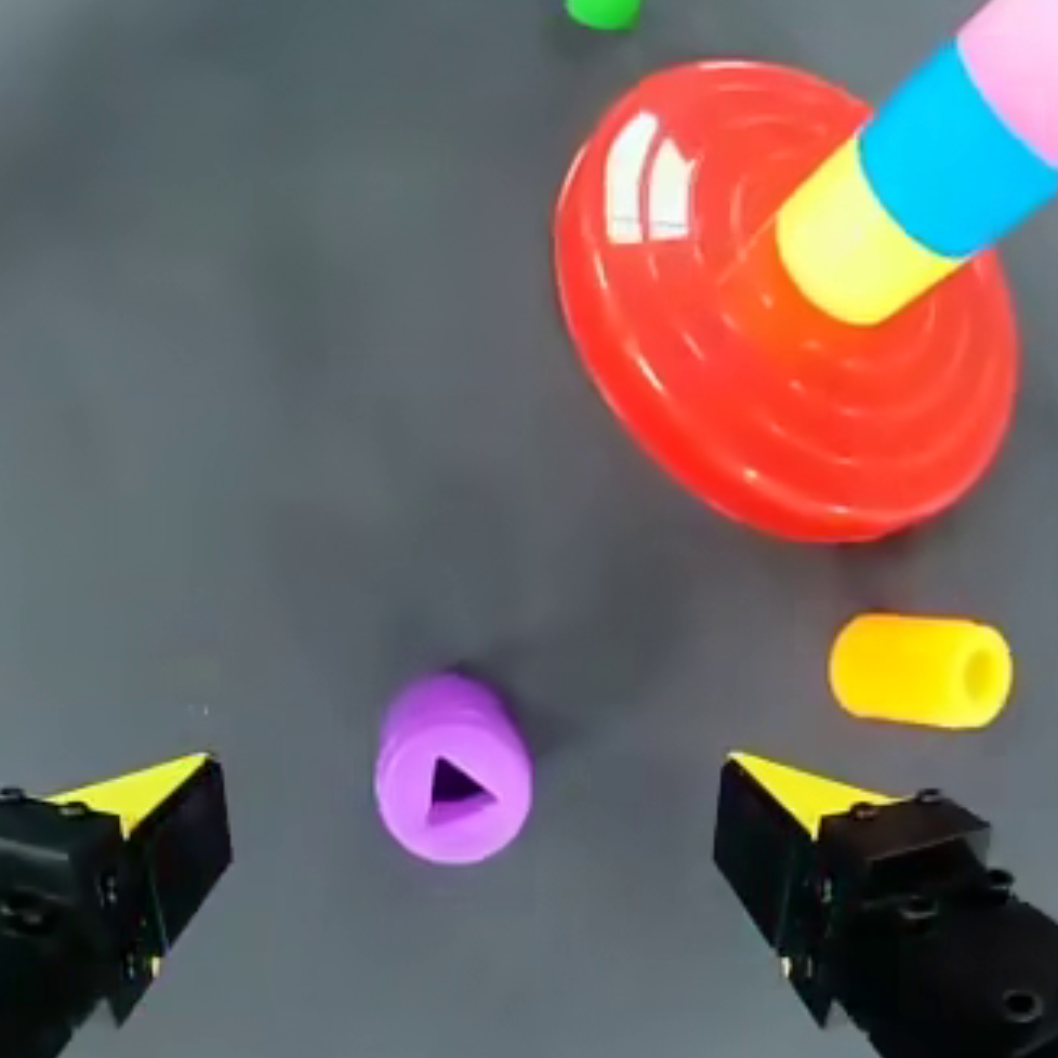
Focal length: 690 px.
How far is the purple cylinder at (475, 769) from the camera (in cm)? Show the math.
True span ≈ 2.9 cm
Opposite edges: (378, 769), (530, 769)
Span in pixels = 530 - 378 = 152 px
Depth = focal length · true span / span in pixels = 690 · 2.9 / 152 = 13.2 cm
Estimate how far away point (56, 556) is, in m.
0.171
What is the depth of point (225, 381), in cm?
18.2
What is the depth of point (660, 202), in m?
0.175
